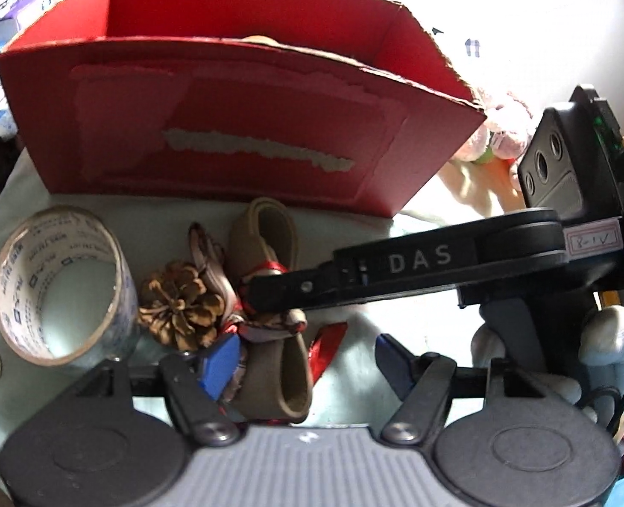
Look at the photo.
If you measured from the camera, would the point at (297, 463) or the point at (58, 182) be closer? point at (297, 463)
closest to cam between the point at (368, 264) and the point at (379, 180)? point at (368, 264)
what depth is the point at (93, 242) at
Give it in millimetres. Number only. 162
How far is the point at (379, 180) away from the point at (435, 121)? Give it in millimetres. Number only. 65
How far is the point at (435, 121) from me, looking through this camera? Give it in millimetres. Number only. 175
Q: distance between the point at (297, 463) and the point at (93, 242)? Give it in millimetres. Number only. 179
Tell me the distance from the camera to the point at (421, 207). Give it in millimetres. Number only. 299
